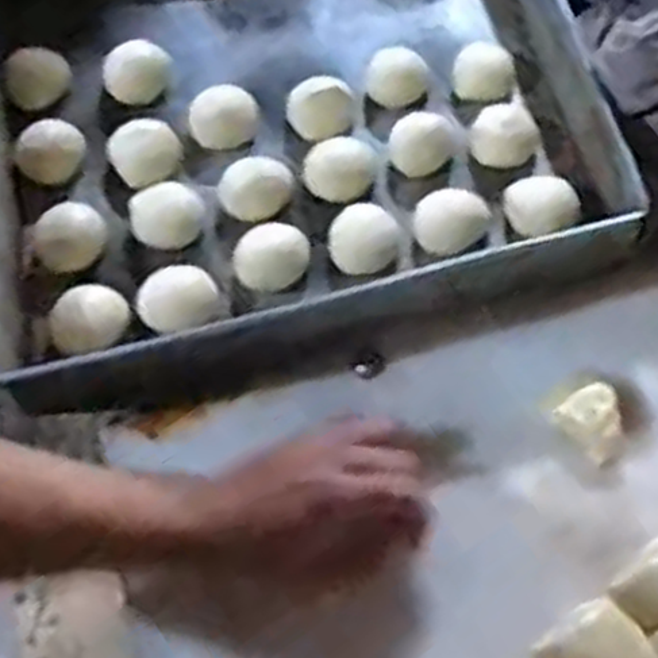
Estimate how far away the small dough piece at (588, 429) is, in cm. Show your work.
Opposite edges: (563, 398), (620, 456)
True span ≈ 5.0 cm
Span in the image = √((620 − 563)² + (456 − 398)²) = 81 px
Focal length ≈ 1000 px
Depth = focal length × true span / span in the image = 1000 × 5.0 / 81 = 61.7 cm
